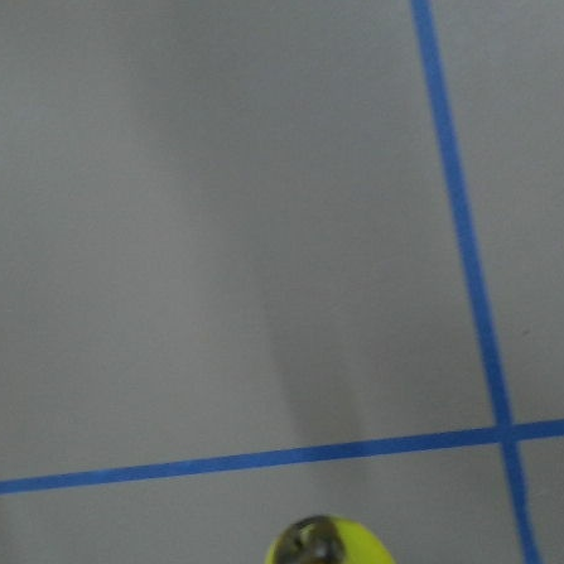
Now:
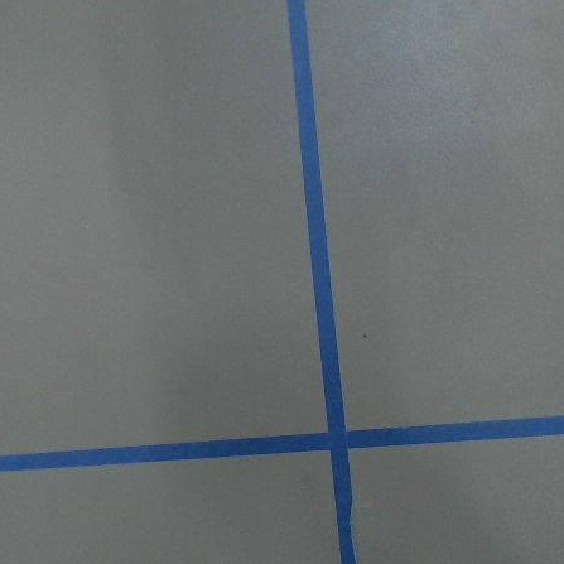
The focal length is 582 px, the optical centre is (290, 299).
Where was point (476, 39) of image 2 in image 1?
out of view
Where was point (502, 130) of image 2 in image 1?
out of view
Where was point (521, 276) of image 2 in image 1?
out of view
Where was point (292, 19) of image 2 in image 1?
out of view
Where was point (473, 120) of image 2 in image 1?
out of view
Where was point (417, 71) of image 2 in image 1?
out of view
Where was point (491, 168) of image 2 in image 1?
out of view
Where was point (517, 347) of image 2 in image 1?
out of view
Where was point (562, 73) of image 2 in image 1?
out of view
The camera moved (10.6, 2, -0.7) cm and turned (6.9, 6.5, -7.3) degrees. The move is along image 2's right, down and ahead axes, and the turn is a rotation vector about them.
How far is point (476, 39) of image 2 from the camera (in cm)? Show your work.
Same point in image 1: out of view, so can't triangulate
Estimated depth ≈ 31.8 cm
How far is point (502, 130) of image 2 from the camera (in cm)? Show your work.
Same point in image 1: out of view, so can't triangulate
Estimated depth ≈ 31.6 cm
